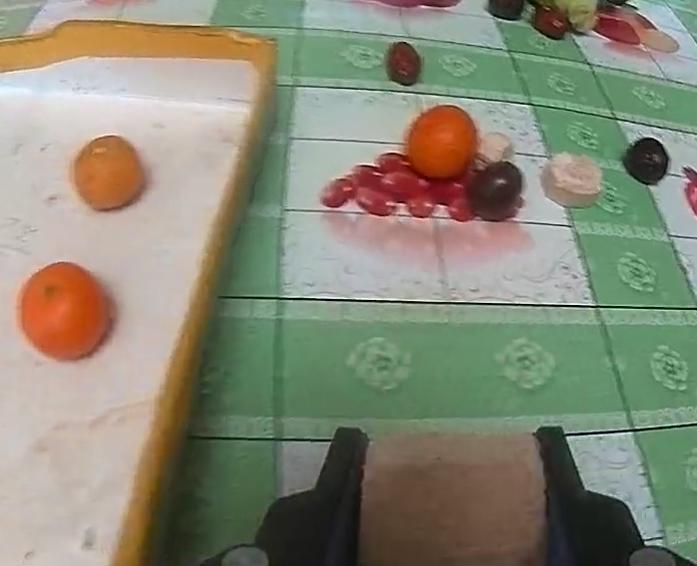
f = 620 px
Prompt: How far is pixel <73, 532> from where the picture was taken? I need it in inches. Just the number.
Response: 6.9

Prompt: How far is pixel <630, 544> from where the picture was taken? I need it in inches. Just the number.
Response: 2.9

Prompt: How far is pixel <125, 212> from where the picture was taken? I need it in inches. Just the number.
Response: 10.2

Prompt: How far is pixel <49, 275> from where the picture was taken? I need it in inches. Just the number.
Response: 8.0

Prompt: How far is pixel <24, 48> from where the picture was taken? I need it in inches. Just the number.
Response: 11.3

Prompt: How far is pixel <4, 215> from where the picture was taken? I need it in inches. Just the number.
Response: 10.0

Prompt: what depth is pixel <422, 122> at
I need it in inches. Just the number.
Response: 10.7

